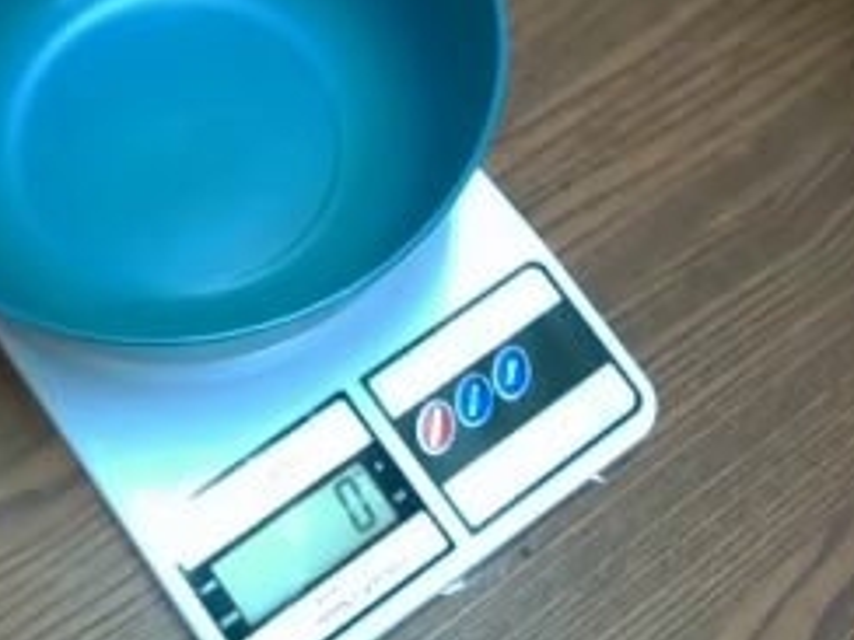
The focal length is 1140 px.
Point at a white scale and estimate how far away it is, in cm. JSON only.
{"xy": [327, 463], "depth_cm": 32.7}
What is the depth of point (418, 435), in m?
0.332
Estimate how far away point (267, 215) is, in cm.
34.0
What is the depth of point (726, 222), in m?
0.378
